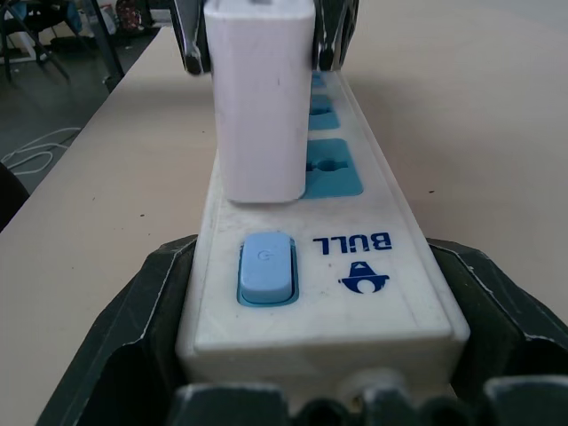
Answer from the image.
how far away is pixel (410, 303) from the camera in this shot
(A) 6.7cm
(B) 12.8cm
A

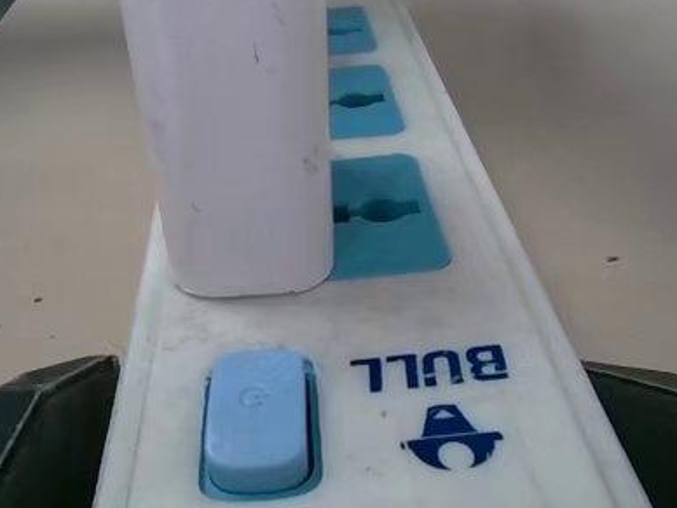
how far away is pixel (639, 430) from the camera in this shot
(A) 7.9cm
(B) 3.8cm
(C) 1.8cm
A

